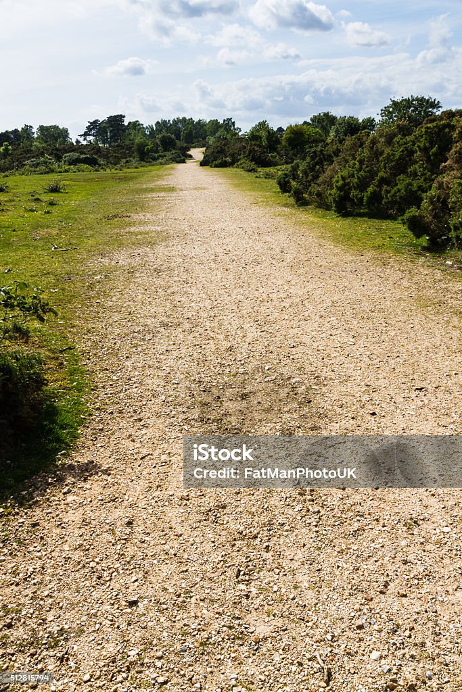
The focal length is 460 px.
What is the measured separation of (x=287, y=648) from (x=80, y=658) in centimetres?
155

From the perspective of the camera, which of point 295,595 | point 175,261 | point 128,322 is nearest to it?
point 295,595

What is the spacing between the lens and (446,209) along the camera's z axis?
13.1 m

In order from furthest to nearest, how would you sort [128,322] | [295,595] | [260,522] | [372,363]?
[128,322]
[372,363]
[260,522]
[295,595]

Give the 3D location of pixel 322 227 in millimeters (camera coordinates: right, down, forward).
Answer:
(3377, -4358, 16922)

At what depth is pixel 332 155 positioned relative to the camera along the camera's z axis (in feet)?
75.6

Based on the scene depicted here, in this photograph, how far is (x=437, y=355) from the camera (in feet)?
24.6

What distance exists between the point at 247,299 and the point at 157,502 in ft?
20.3

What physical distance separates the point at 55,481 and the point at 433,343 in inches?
246

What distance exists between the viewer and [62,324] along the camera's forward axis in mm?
9148

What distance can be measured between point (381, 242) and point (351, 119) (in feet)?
98.8

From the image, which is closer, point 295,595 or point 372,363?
point 295,595

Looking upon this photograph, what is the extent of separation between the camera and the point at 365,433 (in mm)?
5742

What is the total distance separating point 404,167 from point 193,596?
1755cm

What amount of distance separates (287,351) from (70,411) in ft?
11.8

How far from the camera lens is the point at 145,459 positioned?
5.51 meters

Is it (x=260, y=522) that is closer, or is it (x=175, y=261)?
(x=260, y=522)

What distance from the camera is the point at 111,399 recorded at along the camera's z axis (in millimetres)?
6688

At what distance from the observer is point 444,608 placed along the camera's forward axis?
3.69 metres

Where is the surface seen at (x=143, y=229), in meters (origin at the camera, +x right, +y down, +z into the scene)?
(-3.52, -4.67, 18.44)

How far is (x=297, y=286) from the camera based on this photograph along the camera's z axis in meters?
11.0

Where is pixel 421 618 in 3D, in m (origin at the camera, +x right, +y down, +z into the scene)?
(1.50, 2.14, 3.62)

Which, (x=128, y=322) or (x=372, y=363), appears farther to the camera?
(x=128, y=322)
